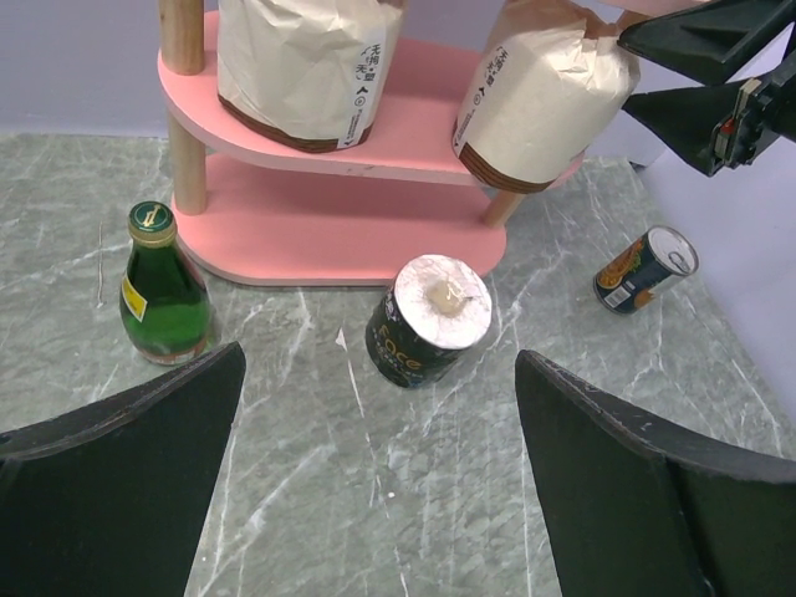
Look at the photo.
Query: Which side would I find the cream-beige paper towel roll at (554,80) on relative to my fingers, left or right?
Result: right
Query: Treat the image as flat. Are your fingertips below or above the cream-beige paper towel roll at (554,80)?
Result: below
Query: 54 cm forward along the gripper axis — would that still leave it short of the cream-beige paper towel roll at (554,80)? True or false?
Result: false
